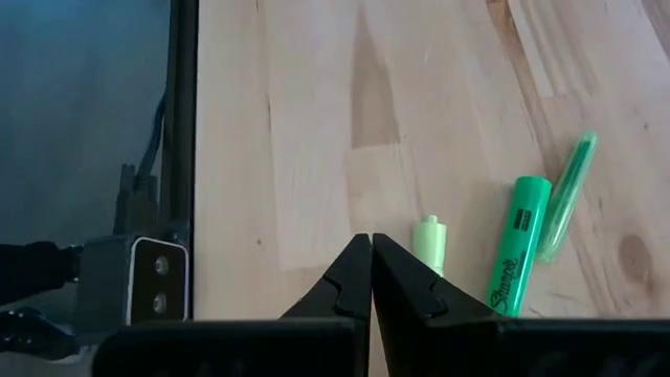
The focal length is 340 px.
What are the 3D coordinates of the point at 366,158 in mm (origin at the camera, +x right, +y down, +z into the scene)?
(16, -18, 211)

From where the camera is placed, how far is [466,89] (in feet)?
0.726

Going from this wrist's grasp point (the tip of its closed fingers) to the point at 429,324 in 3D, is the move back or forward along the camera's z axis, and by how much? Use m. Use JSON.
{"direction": "back", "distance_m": 0.053}

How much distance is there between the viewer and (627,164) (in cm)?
20.0

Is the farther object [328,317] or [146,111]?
[146,111]

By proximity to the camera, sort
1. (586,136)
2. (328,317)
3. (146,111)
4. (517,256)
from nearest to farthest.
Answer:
(328,317) < (517,256) < (586,136) < (146,111)

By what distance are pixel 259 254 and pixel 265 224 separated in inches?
0.71

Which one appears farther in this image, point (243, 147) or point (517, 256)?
point (243, 147)

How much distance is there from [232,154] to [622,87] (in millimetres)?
254

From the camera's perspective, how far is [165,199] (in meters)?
0.206

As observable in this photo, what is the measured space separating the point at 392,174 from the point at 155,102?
165 mm

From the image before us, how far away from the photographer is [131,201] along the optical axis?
0.169 meters

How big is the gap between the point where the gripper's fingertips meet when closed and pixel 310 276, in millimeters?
92

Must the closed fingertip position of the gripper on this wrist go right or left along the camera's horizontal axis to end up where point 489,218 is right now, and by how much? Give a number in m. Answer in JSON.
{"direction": "right", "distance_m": 0.075}

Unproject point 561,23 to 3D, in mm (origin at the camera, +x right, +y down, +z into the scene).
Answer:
(152, -114, 232)

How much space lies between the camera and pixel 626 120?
20.9 centimetres

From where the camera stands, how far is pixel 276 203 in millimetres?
205

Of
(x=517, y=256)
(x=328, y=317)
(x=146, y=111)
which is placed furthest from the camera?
(x=146, y=111)

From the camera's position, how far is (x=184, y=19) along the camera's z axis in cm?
25.0

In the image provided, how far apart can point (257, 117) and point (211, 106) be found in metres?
0.033

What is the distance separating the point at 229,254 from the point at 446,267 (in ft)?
0.407

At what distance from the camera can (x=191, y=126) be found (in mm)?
223

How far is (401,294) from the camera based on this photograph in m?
0.069

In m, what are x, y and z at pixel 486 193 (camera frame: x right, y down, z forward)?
(0.085, 0.003, 0.200)

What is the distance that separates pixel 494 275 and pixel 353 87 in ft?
0.470

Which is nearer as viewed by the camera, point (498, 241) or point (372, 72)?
point (498, 241)

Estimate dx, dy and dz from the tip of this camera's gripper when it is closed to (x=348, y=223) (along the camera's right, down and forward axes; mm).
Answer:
(-7, 2, 90)
